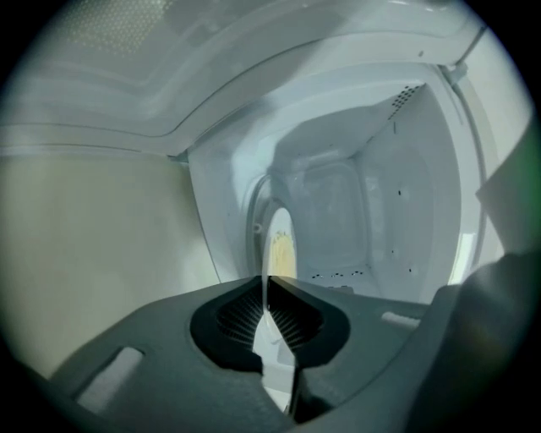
Input: From the camera's point of view, is the spot at 163,293 more than 200 mm away? Write 1 for yes and 0 for no.
Output: 0
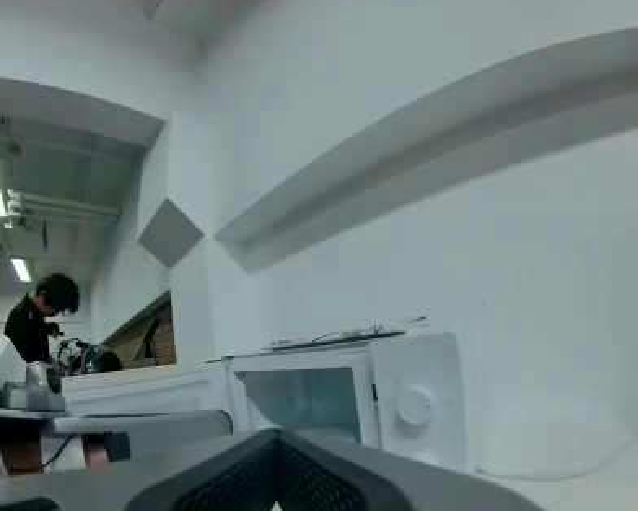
Input: From the camera's point of view, is the microwave located at 409,401 more than 120 mm away? Write 1 for yes and 0 for no.
Output: 1
